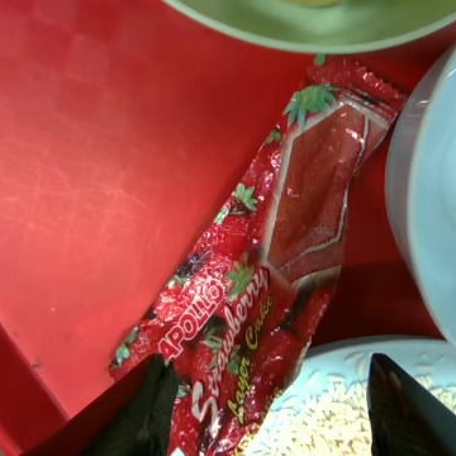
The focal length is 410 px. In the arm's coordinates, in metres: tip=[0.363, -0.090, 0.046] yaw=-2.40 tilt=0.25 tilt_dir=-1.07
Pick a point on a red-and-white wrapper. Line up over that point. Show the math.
Red-and-white wrapper: pixel (229, 322)
Where the gripper would land: (262, 307)
Gap right in the picture ~ -0.011 m
Gap up in the picture ~ -0.008 m
Picture right, in the arm's axes = (cos(yaw), sin(yaw)) = (cos(-2.40), sin(-2.40)) = (-0.737, -0.675)
Picture up, in the arm's axes = (-sin(yaw), cos(yaw)) = (0.675, -0.737)
Move = gap right * picture right + gap up * picture up = -0.011 * (-0.737, -0.675) + (-0.008) * (0.675, -0.737) = (0.003, 0.013) m
New position = tip + move = (0.363, -0.090) + (0.003, 0.013) = (0.366, -0.077) m
Length of the move = sqrt(0.003**2 + 0.013**2) = 0.013 m
Lined up before moving (within 0.02 m)? 0.013 < 0.02, so yes
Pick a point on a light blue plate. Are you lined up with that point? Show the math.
Light blue plate: pixel (337, 360)
Where the gripper would land: (262, 307)
Gap right in the picture ~ 0.028 m
Gap up in the picture ~ -0.026 m
Picture right, in the arm's axes = (cos(yaw), sin(yaw)) = (cos(-2.40), sin(-2.40)) = (-0.737, -0.675)
Picture up, in the arm's axes = (-sin(yaw), cos(yaw)) = (0.675, -0.737)
Move = gap right * picture right + gap up * picture up = 0.028 * (-0.737, -0.675) + (-0.026) * (0.675, -0.737) = (-0.038, 0.000) m
New position = tip + move = (0.363, -0.090) + (-0.038, 0.000) = (0.325, -0.090) m
Length of the move = sqrt((-0.038)**2 + 0.000**2) = 0.038 m
Lined up (within 0.02 m)? 0.038 >= 0.02, so no
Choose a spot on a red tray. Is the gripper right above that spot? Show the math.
Red tray: pixel (72, 114)
Where the gripper would land: (262, 307)
Gap right in the picture ~ -0.061 m
Gap up in the picture ~ 0.061 m
Picture right, in the arm's axes = (cos(yaw), sin(yaw)) = (cos(-2.40), sin(-2.40)) = (-0.737, -0.675)
Picture up, in the arm's axes = (-sin(yaw), cos(yaw)) = (0.675, -0.737)
Move = gap right * picture right + gap up * picture up = -0.061 * (-0.737, -0.675) + 0.061 * (0.675, -0.737) = (0.086, -0.004) m
New position = tip + move = (0.363, -0.090) + (0.086, -0.004) = (0.449, -0.094) m
Length of the move = sqrt(0.086**2 + (-0.004)**2) = 0.086 m
Lined up (within 0.02 m)? 0.086 >= 0.02, so no
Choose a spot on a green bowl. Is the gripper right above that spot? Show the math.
Green bowl: pixel (404, 18)
Where the gripper would land: (262, 307)
Gap right in the picture ~ 0.033 m
Gap up in the picture ~ 0.081 m
Picture right, in the arm's axes = (cos(yaw), sin(yaw)) = (cos(-2.40), sin(-2.40)) = (-0.737, -0.675)
Picture up, in the arm's axes = (-sin(yaw), cos(yaw)) = (0.675, -0.737)
Move = gap right * picture right + gap up * picture up = 0.033 * (-0.737, -0.675) + 0.081 * (0.675, -0.737) = (0.030, -0.082) m
New position = tip + move = (0.363, -0.090) + (0.030, -0.082) = (0.393, -0.172) m
Length of the move = sqrt(0.030**2 + (-0.082)**2) = 0.087 m
Lined up (within 0.02 m)? 0.087 >= 0.02, so no
